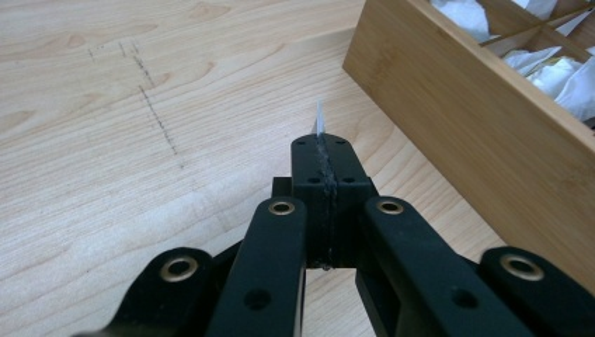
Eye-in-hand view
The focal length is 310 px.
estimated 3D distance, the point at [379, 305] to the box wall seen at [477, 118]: 141 millimeters
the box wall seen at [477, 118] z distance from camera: 171 millimeters
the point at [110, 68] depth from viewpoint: 211 millimeters
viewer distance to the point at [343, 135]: 212 millimeters
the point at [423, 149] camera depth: 212 millimeters
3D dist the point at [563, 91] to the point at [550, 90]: 6 millimeters
